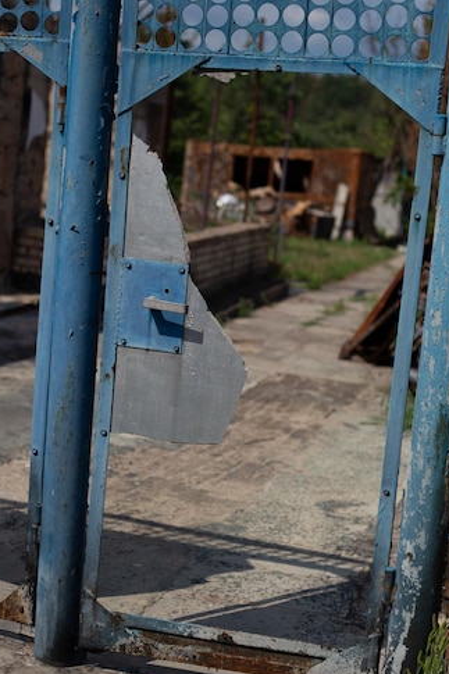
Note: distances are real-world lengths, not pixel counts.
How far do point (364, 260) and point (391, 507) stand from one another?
711 inches

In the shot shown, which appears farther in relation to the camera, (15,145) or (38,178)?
(38,178)

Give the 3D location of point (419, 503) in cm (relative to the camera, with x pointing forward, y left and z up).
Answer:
(307, -56, -48)

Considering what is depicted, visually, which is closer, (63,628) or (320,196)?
(63,628)

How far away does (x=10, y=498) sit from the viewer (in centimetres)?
515

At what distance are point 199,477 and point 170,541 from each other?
3.50 feet

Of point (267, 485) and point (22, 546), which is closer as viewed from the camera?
point (22, 546)

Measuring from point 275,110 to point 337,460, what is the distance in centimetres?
3166

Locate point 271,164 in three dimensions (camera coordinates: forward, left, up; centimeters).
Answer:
(2582, -116, 422)

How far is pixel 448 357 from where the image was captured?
302cm

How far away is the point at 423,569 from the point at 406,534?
11cm

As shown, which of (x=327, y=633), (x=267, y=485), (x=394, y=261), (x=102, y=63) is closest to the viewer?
(x=102, y=63)

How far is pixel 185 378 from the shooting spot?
10.8 ft

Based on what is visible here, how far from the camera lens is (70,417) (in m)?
3.29

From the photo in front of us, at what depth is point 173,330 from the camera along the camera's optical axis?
129 inches

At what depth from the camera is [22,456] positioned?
588 cm

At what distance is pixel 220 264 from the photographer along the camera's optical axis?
1294cm

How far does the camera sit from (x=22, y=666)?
3341 mm

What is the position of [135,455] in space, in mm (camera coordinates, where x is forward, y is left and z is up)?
(6175, 519, -689)

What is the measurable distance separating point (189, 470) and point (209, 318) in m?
2.80

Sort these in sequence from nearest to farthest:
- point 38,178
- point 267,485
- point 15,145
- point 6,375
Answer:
point 267,485
point 6,375
point 15,145
point 38,178

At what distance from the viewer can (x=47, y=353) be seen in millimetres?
3385

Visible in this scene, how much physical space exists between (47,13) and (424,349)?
156 cm
